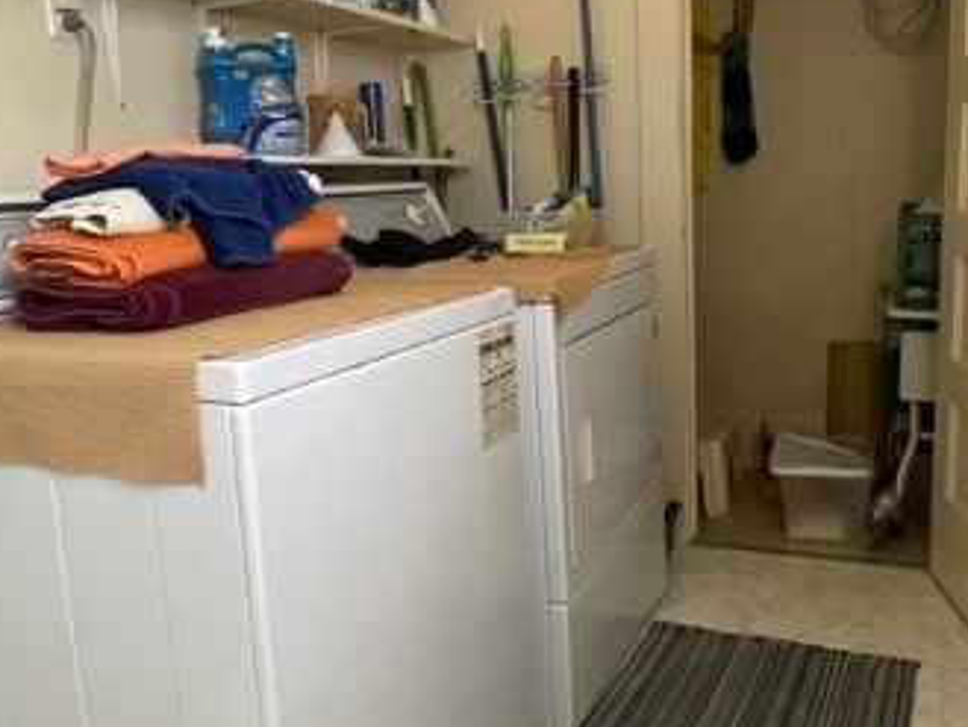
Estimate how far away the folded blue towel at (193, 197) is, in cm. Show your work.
Edges: (42, 201), (313, 209)
Actual size ~ 39.1 cm
Apparent size = sqrt((313 - 42)**2 + (209 - 201)**2) = 271 px
Focal length ~ 900 px
Distance from the camera = focal length * actual size / apparent size = 900 * 39.1 / 271 = 129.9 cm
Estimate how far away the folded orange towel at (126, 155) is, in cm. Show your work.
Edges: (43, 170), (243, 148)
Actual size ~ 29.8 cm
Apparent size = sqrt((243 - 43)**2 + (170 - 148)**2) = 201 px
Distance from the camera = focal length * actual size / apparent size = 900 * 29.8 / 201 = 133.4 cm
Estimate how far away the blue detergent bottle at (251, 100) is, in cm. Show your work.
Edges: (275, 32), (275, 157)
Actual size ~ 26.5 cm
Apparent size = 157 - 32 = 125 px
Distance from the camera = focal length * actual size / apparent size = 900 * 26.5 / 125 = 190.8 cm
